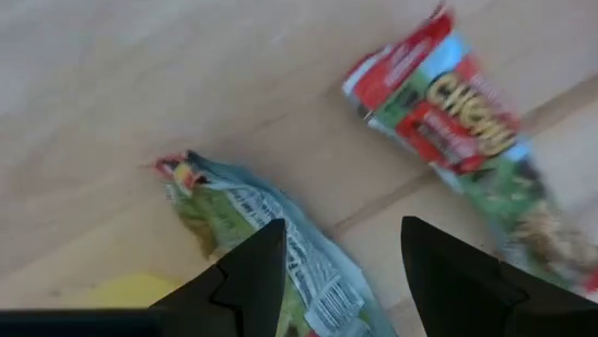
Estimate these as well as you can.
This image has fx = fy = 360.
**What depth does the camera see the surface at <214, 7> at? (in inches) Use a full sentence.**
The camera sees the surface at <214, 7> at a depth of 5.0 in.

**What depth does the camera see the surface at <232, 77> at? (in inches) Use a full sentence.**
The camera sees the surface at <232, 77> at a depth of 5.2 in.

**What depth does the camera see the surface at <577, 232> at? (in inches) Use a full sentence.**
The camera sees the surface at <577, 232> at a depth of 5.1 in.

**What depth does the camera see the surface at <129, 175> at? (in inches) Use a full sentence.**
The camera sees the surface at <129, 175> at a depth of 5.6 in.

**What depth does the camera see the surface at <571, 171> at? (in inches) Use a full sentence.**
The camera sees the surface at <571, 171> at a depth of 5.8 in.

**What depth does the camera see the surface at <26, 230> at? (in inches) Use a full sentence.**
The camera sees the surface at <26, 230> at a depth of 5.8 in.

